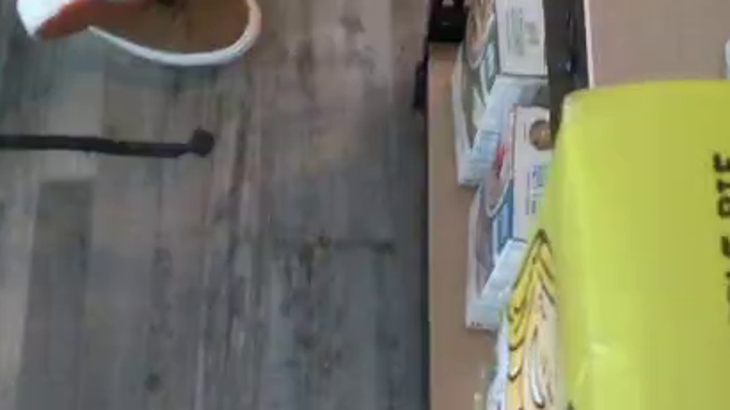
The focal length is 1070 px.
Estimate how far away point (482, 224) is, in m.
1.006
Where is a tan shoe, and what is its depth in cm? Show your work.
Location: (203, 23)
Opposite edges: (125, 49), (257, 3)
Size in pixels = √((257 − 125)² + (49 − 3)²) = 140 px
Physical size ≈ 15.3 cm
Depth = focal length × physical size ÷ size in pixels = 1070 × 15.3 ÷ 140 = 116.9 cm
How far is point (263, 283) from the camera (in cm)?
113.2
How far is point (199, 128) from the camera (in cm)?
119.3
